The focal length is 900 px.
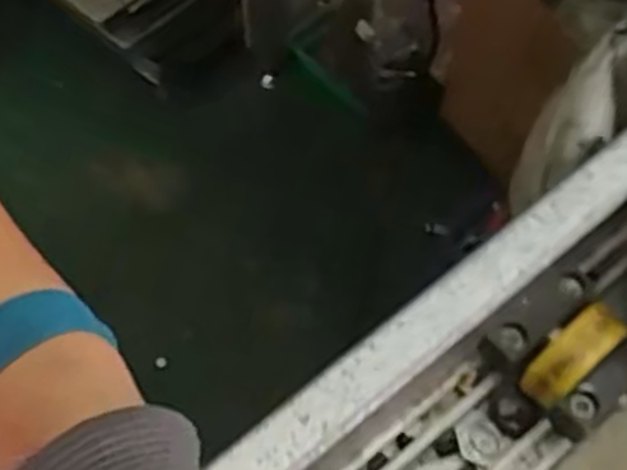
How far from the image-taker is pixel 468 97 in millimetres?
1184

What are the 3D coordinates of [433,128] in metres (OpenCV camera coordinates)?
(0.148, -0.134, 1.127)

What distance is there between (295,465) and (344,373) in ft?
0.125

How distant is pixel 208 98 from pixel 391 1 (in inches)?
11.24

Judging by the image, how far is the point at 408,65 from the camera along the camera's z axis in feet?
3.827

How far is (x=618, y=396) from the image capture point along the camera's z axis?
0.367m

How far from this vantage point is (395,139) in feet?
3.798

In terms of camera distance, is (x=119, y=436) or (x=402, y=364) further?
(x=402, y=364)

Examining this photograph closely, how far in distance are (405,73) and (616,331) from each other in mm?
840

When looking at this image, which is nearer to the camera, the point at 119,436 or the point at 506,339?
the point at 119,436

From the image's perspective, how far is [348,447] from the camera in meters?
0.366

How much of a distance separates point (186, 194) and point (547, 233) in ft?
3.121

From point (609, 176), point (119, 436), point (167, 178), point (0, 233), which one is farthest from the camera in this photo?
point (167, 178)

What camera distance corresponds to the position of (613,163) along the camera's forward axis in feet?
1.237

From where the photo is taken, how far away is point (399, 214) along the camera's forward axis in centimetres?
113.6

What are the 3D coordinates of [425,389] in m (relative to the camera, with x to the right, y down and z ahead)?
(0.045, 0.063, 0.377)

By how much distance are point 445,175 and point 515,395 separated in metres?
0.728

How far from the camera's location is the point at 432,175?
1.117 metres

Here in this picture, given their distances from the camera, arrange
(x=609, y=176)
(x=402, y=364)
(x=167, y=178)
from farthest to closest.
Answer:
1. (x=167, y=178)
2. (x=609, y=176)
3. (x=402, y=364)

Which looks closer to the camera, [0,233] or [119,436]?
[119,436]

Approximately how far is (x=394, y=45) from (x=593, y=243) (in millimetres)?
800

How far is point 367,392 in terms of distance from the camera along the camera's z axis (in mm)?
328

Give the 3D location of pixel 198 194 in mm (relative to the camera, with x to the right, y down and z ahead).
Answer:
(-164, -58, 1264)
